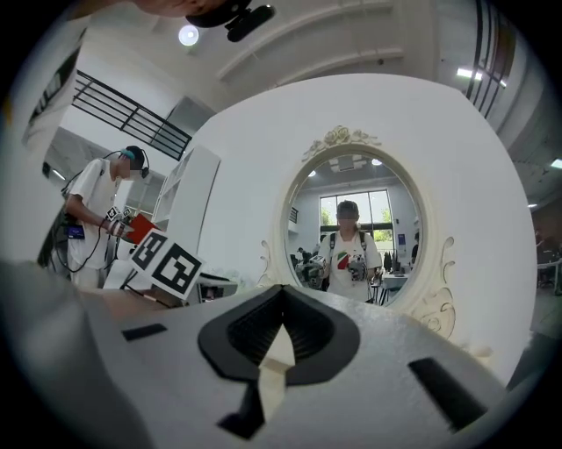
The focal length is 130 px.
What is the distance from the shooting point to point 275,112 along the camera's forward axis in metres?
0.84

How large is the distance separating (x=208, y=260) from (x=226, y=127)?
1.54 meters

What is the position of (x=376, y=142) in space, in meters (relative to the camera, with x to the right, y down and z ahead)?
(0.324, -0.270, 0.362)

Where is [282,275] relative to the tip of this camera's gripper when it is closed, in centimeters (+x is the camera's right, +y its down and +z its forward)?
(0.5, 13.7, 32.1)

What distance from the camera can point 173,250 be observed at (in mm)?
136

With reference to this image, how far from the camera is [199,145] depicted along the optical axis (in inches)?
36.33

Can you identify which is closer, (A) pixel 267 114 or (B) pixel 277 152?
(B) pixel 277 152

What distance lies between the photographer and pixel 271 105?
927 mm

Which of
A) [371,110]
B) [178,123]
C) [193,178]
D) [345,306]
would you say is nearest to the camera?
[345,306]

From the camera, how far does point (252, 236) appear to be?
23.20 inches

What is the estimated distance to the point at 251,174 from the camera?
0.73m

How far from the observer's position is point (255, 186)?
68.0 centimetres

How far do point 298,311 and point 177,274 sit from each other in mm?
150

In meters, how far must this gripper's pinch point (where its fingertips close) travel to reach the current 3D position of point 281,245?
0.37

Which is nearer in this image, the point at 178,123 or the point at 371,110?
the point at 371,110

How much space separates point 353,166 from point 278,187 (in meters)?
0.33

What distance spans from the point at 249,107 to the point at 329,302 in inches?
70.50

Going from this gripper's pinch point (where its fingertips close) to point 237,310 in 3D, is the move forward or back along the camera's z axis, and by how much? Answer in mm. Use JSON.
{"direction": "back", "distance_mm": 42}

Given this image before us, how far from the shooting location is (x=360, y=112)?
464 millimetres

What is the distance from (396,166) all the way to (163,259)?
0.60 meters

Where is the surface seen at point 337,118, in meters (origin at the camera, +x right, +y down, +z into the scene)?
(0.265, -0.492, 0.520)

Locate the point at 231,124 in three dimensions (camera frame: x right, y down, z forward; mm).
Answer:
(-602, -1116, 1291)

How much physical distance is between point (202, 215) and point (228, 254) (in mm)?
497

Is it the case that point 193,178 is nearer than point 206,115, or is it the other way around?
point 193,178

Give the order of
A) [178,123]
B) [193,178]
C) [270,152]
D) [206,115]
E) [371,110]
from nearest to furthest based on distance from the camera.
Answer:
[371,110]
[270,152]
[193,178]
[178,123]
[206,115]

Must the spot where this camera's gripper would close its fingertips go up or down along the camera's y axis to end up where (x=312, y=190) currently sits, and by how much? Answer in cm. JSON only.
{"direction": "up", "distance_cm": 17.2}

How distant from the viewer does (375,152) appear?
37.9 centimetres
